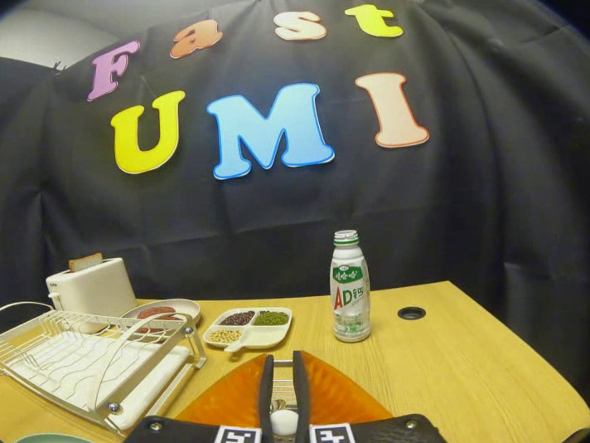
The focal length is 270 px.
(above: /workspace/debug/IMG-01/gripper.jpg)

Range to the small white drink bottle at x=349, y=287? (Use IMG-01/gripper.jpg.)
around 38.2 centimetres
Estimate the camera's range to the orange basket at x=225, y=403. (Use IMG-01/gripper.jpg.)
around 8.0 centimetres
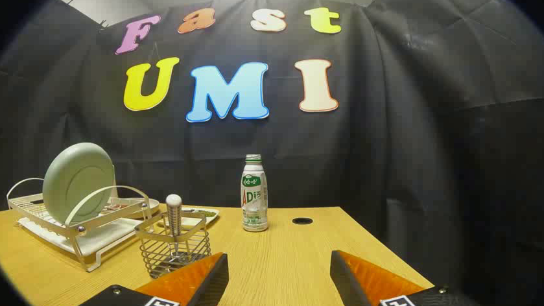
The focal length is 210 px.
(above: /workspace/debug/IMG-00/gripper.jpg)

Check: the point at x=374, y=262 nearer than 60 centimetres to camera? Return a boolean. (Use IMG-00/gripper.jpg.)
true
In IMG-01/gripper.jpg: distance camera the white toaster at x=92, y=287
around 46.5 centimetres
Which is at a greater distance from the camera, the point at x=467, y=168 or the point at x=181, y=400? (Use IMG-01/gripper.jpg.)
the point at x=467, y=168
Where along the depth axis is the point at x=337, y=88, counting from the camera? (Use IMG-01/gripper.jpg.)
around 72.5 centimetres
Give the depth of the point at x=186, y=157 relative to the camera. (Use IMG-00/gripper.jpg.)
around 82.1 centimetres
